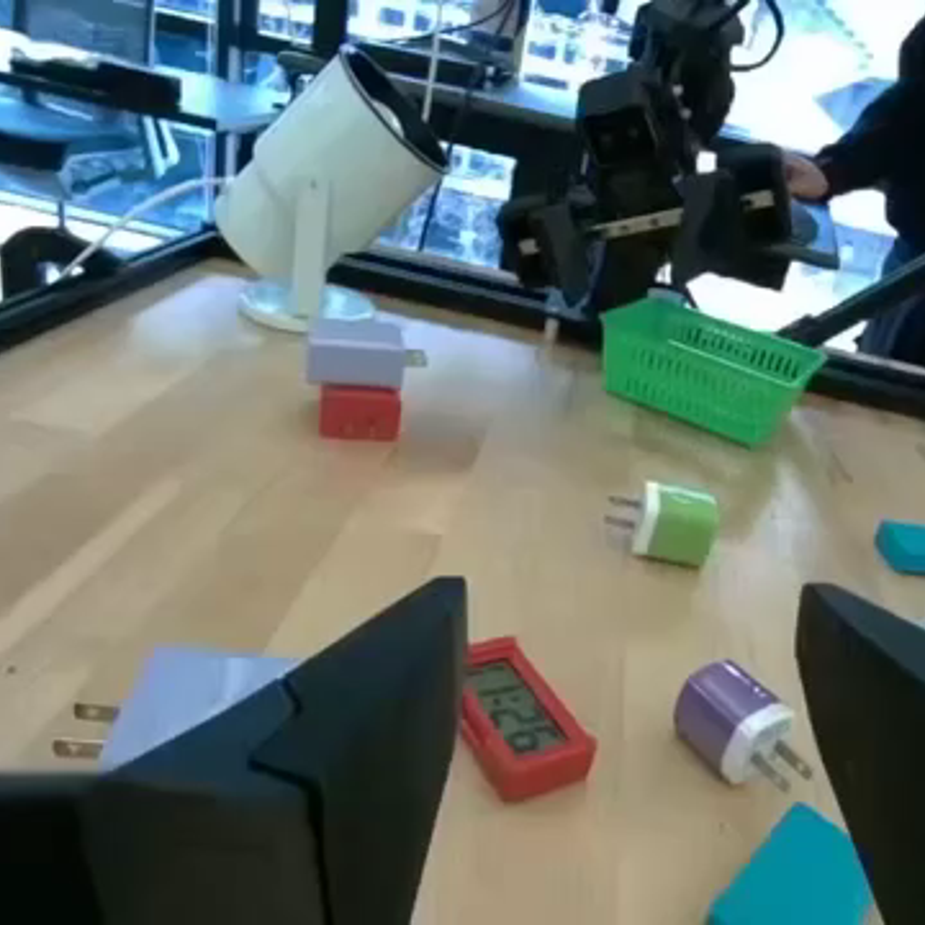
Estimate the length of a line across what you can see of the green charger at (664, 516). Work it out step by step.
Actual size ≈ 3.9 cm
Edges: (655, 559), (672, 486)
Apparent size = √((672 - 655)² + (559 - 486)²) = 75 px
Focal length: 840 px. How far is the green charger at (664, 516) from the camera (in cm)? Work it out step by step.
Depth = focal length · actual size / apparent size = 840 · 3.9 / 75 = 43.7 cm
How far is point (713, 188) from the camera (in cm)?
50.0
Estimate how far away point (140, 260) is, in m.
0.63
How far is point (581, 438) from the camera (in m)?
0.56
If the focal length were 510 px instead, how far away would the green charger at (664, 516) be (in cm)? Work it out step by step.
Depth = focal length · actual size / apparent size = 510 · 3.9 / 75 = 26.5 cm
